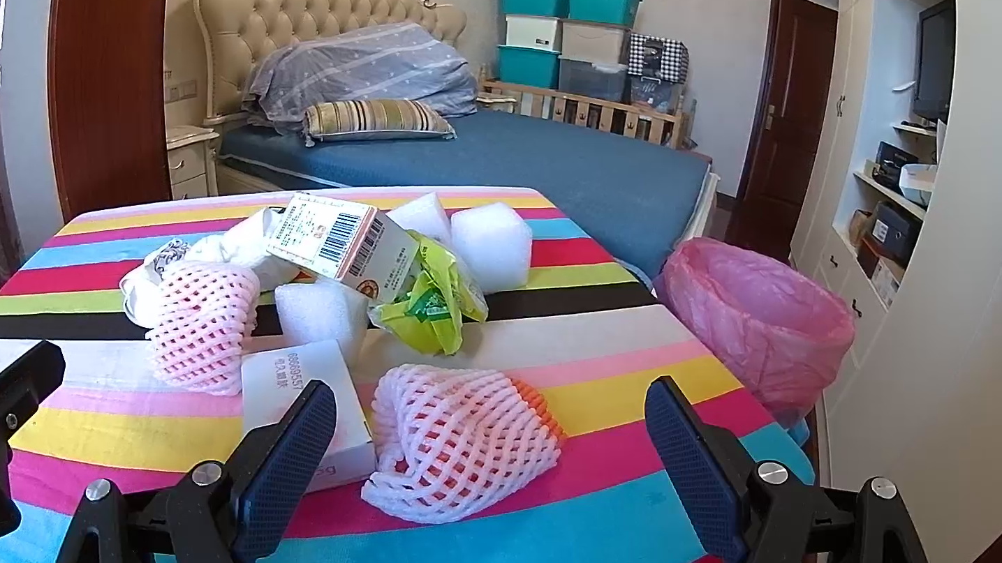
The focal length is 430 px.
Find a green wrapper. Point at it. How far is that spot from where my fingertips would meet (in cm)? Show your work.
Where the fingertips would meet: at (498, 391), depth ~ 12.9 cm
Green wrapper: at (425, 316), depth ~ 29.5 cm
Ahead = object depth - fingertip depth = 29.5 - 12.9 = 16.6 cm
Right of the fingertips ~ -4.9 cm
Down from the fingertips ~ -0.6 cm
Distance = sqrt(ahead**2 + right**2 + down**2) = sqrt(16.6**2 + (-4.9)**2 + (-0.6)**2) = 17.3 cm
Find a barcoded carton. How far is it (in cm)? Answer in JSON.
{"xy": [343, 241], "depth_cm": 26.8}
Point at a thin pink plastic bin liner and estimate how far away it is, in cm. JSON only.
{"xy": [778, 354], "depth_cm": 33.0}
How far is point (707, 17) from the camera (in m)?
3.17
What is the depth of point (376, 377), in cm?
28.3
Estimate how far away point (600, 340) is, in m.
0.35
